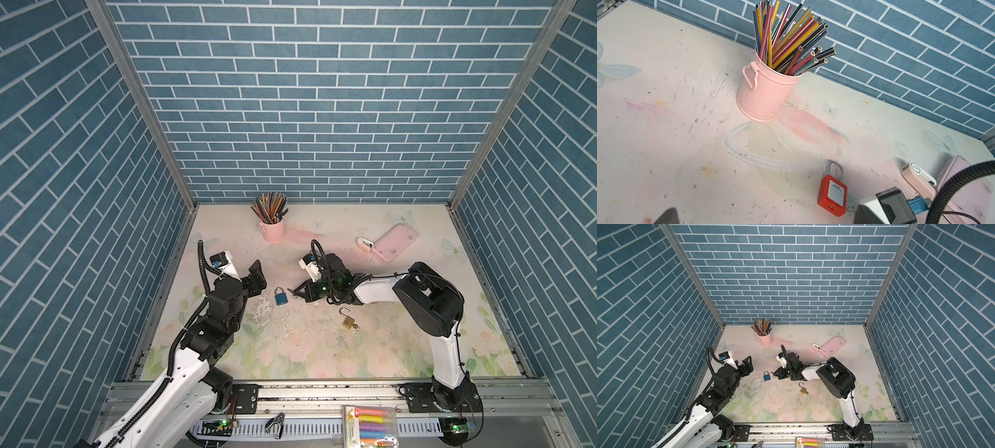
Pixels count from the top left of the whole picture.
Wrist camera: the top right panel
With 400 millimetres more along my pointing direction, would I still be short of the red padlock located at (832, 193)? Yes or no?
No

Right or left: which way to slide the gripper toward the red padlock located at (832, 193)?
Right

